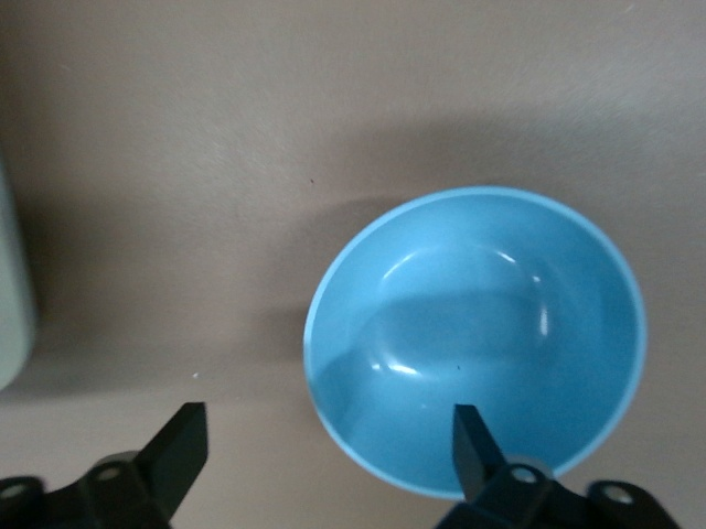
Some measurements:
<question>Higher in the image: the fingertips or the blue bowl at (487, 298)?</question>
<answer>the blue bowl at (487, 298)</answer>
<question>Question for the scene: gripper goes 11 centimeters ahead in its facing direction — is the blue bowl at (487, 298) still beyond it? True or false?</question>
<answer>false</answer>
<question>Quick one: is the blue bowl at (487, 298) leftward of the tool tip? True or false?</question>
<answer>false</answer>
